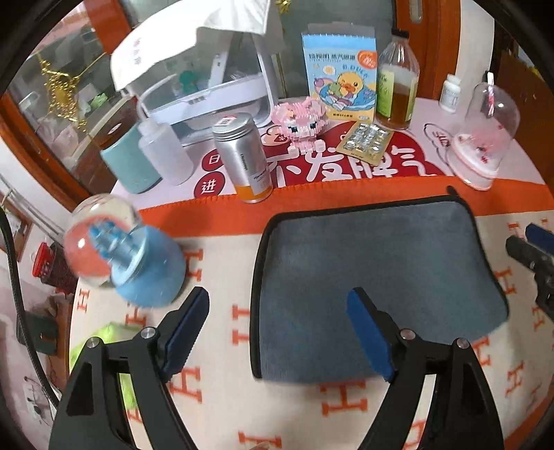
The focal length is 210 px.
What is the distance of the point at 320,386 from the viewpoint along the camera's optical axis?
0.548 ft

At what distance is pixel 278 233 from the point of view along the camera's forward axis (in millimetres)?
242

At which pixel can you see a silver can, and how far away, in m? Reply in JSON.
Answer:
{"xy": [244, 157], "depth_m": 0.228}

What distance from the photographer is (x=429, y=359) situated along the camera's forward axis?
5.3 centimetres

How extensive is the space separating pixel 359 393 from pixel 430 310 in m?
0.109

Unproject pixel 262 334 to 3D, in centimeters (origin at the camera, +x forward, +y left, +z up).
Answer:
(18.1, 1.2, -9.2)

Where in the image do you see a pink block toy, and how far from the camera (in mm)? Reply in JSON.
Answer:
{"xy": [301, 119], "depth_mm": 271}

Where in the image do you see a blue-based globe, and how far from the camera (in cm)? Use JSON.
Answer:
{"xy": [125, 253], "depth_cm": 18.0}

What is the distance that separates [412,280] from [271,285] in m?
0.150

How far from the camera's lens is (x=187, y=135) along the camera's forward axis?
40.1 cm

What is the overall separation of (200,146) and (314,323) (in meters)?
0.387

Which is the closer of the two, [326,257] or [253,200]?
[326,257]

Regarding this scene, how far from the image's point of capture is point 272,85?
312 mm

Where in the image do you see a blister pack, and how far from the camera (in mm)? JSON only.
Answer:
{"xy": [367, 142], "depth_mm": 306}

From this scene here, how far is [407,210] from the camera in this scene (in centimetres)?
22.7

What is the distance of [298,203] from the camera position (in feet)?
0.906

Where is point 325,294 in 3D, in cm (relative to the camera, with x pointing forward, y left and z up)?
(20.1, -4.9, -5.9)

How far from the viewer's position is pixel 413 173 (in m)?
0.269

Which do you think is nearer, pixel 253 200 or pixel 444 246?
pixel 444 246

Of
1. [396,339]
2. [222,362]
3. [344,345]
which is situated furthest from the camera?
[222,362]

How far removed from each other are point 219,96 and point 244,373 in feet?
1.312

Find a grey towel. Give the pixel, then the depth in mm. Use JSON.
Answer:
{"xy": [374, 273], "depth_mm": 202}
